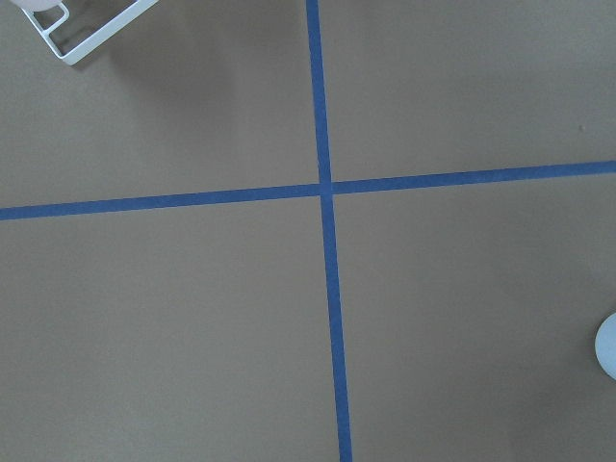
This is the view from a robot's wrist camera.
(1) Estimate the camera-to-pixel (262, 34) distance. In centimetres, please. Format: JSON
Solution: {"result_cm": 36.6}
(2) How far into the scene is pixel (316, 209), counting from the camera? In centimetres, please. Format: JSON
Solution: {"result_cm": 36.1}
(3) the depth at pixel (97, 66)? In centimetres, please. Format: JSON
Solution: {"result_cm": 37.2}
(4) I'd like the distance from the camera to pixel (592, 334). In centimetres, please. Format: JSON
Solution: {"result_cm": 35.0}
